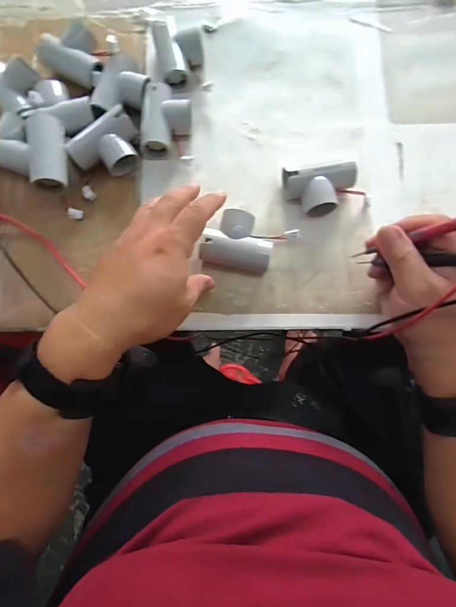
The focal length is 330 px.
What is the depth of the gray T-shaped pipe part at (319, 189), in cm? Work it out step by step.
Edges: (281, 182), (356, 182)
Actual size ≈ 8.1 cm
Apparent size = 356 − 281 = 75 px
Depth = focal length × actual size / apparent size = 330 × 8.1 / 75 = 35.6 cm
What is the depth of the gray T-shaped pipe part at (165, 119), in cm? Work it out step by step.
Edges: (158, 81), (158, 157)
Actual size ≈ 8.6 cm
Apparent size = 157 − 81 = 76 px
Depth = focal length × actual size / apparent size = 330 × 8.6 / 76 = 37.3 cm
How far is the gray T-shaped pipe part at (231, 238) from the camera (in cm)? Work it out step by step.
Edges: (203, 232), (272, 248)
Actual size ≈ 7.6 cm
Apparent size = √((272 − 203)² + (248 − 232)²) = 71 px
Depth = focal length × actual size / apparent size = 330 × 7.6 / 71 = 35.3 cm
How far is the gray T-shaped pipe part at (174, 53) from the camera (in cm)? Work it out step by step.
Edges: (167, 22), (167, 84)
Actual size ≈ 7.3 cm
Apparent size = 84 − 22 = 62 px
Depth = focal length × actual size / apparent size = 330 × 7.3 / 62 = 38.9 cm
